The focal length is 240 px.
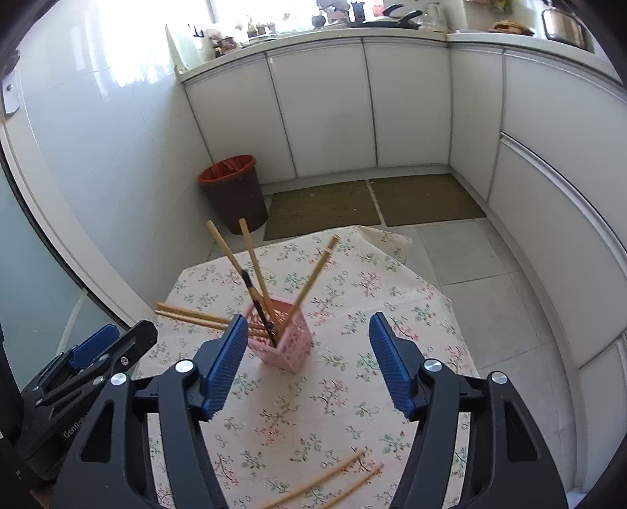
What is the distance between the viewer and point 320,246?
517 mm

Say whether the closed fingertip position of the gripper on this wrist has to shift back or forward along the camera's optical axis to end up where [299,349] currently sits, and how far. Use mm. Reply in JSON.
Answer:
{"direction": "forward", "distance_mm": 209}

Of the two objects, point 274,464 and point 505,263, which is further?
point 505,263

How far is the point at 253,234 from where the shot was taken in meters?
1.064

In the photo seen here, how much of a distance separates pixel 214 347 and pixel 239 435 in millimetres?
310

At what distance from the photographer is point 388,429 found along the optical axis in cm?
25.8

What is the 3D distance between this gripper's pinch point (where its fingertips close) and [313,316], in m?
0.295

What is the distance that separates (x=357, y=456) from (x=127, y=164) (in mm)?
888

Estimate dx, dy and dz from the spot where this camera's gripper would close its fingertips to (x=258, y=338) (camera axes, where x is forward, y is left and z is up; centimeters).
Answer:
(18.6, 7.2, -7.3)

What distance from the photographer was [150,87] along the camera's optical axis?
0.579 metres

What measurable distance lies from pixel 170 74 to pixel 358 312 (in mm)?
1144

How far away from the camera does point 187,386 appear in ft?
0.224

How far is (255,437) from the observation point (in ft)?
0.918

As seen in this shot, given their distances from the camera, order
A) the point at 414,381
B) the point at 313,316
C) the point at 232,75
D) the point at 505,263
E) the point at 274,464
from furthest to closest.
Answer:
the point at 232,75 > the point at 505,263 > the point at 313,316 > the point at 274,464 > the point at 414,381

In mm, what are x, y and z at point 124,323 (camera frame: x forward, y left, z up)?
(400, 405, -142)

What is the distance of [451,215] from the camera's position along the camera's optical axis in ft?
2.969

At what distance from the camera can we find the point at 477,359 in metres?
0.502

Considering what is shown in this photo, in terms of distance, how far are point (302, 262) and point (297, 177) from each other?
0.800 meters

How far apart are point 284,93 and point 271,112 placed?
10.6cm

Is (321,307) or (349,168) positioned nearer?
(321,307)

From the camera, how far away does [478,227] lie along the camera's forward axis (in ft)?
2.718

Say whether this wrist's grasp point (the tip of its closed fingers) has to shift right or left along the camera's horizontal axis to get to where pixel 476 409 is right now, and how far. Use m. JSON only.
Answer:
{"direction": "right", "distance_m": 0.060}

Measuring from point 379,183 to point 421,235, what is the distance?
43.2 centimetres

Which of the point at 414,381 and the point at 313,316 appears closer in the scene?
the point at 414,381

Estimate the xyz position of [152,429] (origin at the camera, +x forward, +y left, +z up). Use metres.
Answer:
(0.286, 0.287, -0.314)

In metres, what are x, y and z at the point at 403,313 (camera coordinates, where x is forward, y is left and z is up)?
(0.382, -0.160, -0.093)

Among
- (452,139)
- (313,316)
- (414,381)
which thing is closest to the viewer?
(414,381)
